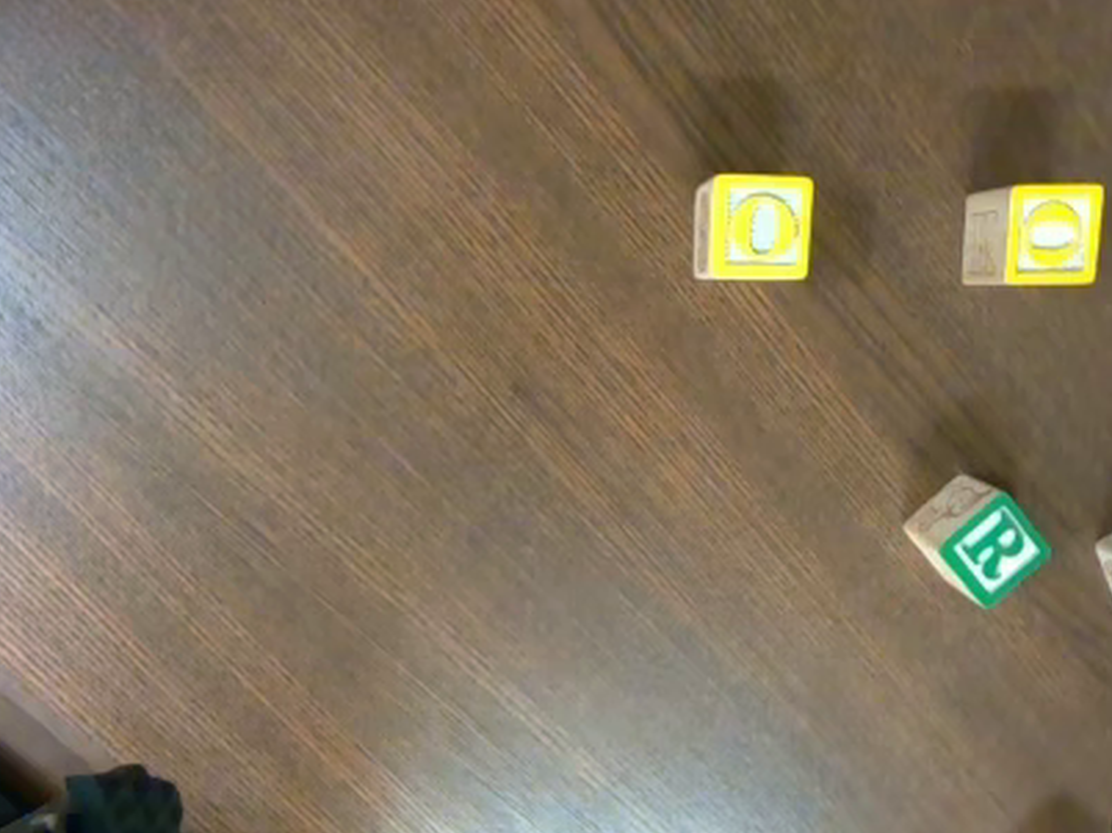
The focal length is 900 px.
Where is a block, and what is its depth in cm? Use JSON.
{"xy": [751, 206], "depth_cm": 26.9}
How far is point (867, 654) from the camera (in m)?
0.339
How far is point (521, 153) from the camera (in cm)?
28.8
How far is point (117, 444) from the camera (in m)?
0.297
